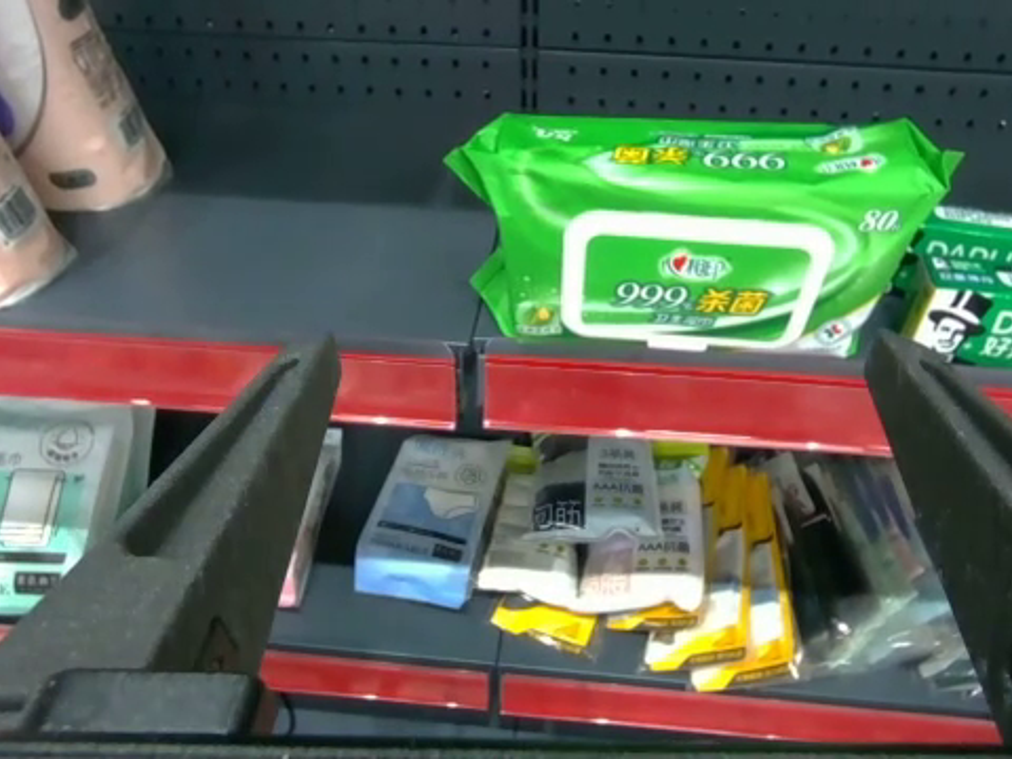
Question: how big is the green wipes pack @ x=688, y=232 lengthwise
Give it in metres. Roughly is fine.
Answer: 0.18 metres

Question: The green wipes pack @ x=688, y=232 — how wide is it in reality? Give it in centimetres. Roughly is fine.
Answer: 11 centimetres

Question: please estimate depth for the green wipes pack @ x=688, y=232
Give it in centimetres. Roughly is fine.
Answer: 30 centimetres

